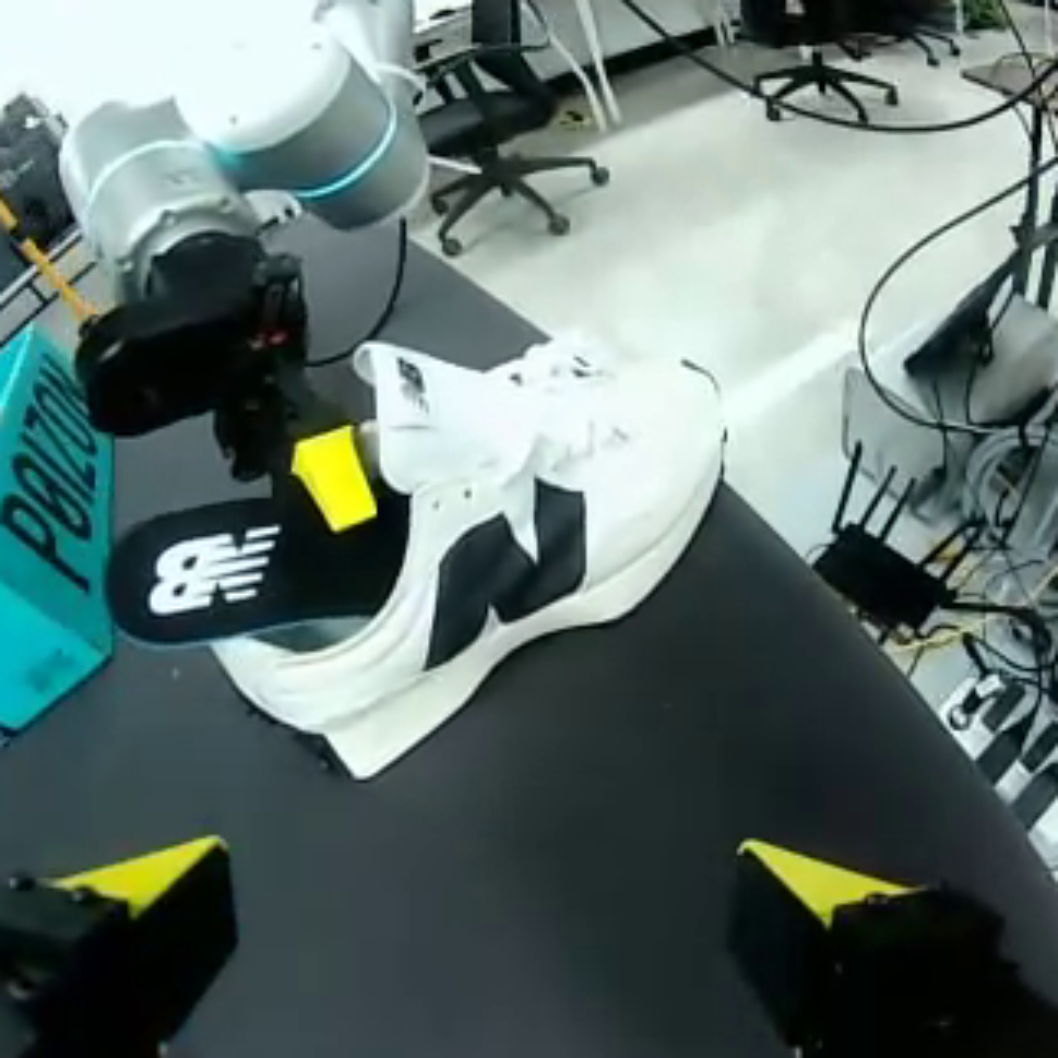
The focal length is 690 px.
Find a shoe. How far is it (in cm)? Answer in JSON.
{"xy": [561, 473], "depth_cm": 31.5}
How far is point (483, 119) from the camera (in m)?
1.797
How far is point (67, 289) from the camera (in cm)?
202.3
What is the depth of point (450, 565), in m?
0.296
